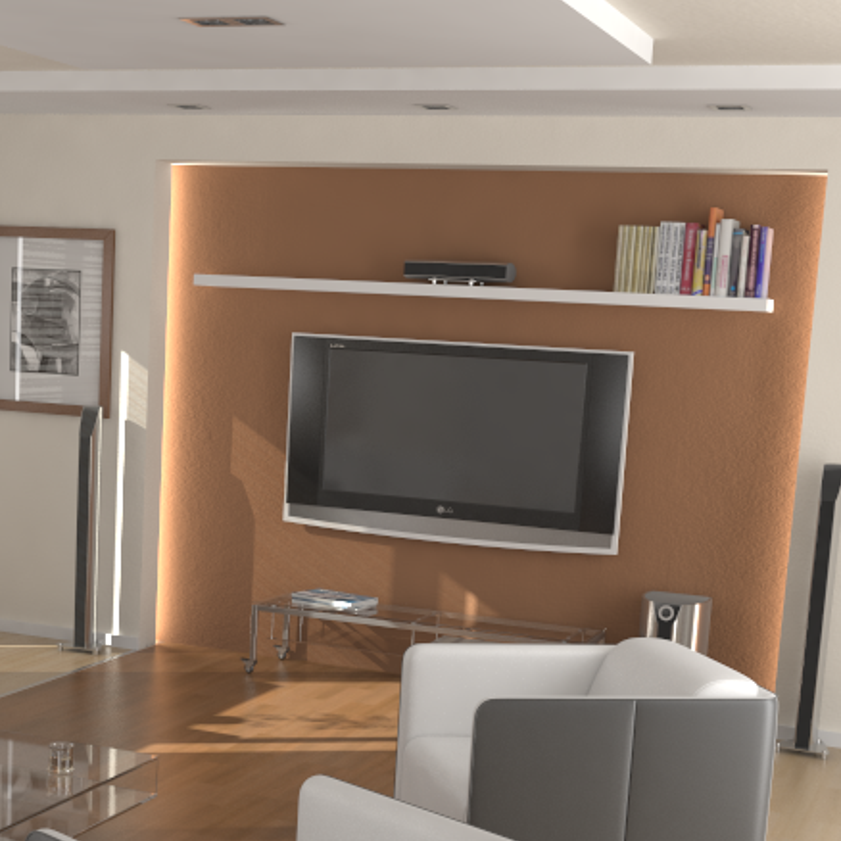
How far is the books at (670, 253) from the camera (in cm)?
716.6
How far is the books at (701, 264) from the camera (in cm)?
710.9
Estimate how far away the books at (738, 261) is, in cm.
706.8
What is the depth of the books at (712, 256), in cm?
709.6
